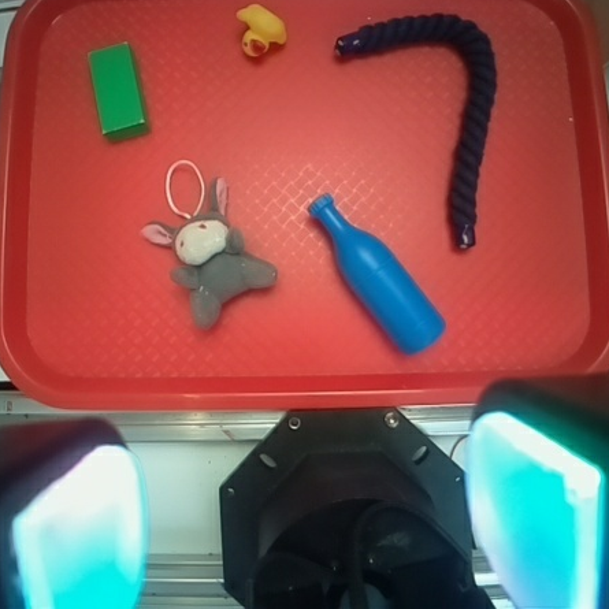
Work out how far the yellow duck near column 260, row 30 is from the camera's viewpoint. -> Approx. 29.8 centimetres.
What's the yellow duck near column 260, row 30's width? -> Approx. 2.8 centimetres.
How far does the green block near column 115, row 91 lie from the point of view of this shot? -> Approx. 29.7 centimetres.
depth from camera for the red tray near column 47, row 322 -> Approx. 29.2 centimetres.
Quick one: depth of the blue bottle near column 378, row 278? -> Approx. 28.0 centimetres.
